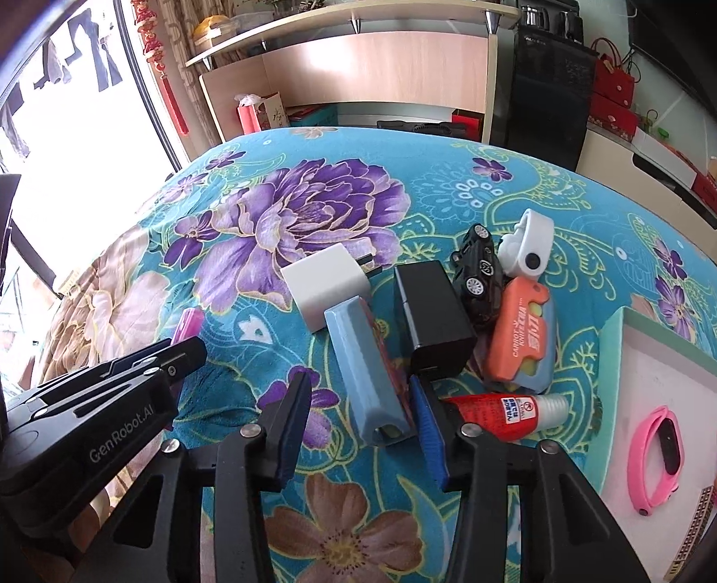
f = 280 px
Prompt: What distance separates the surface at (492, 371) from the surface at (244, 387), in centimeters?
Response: I'd say 13.4 centimeters.

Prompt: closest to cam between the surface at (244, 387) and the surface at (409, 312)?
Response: That's the surface at (409, 312).

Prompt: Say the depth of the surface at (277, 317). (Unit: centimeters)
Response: The surface at (277, 317) sits about 17.0 centimeters away.

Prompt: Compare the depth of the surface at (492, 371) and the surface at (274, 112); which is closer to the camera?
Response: The surface at (492, 371) is nearer.

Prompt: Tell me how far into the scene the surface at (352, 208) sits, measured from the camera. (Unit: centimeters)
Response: Estimated at 22.4 centimeters.

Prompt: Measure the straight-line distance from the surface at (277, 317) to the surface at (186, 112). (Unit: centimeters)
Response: Approximately 145.5 centimeters.

